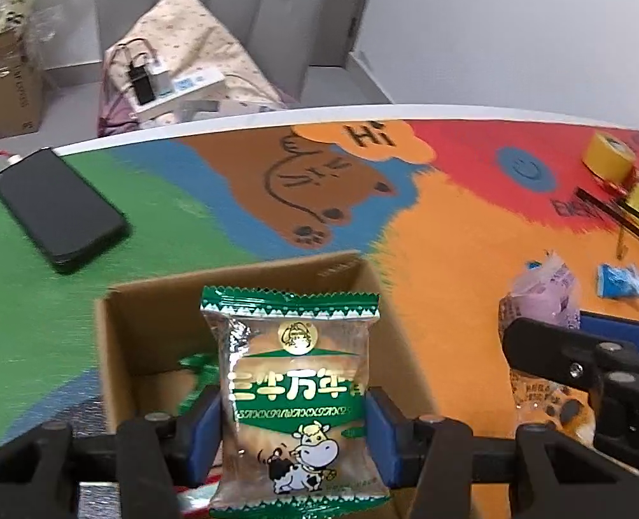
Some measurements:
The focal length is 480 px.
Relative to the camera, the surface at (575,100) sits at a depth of 42 in.
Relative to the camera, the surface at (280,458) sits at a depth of 5 in.
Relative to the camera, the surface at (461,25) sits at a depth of 56 in.
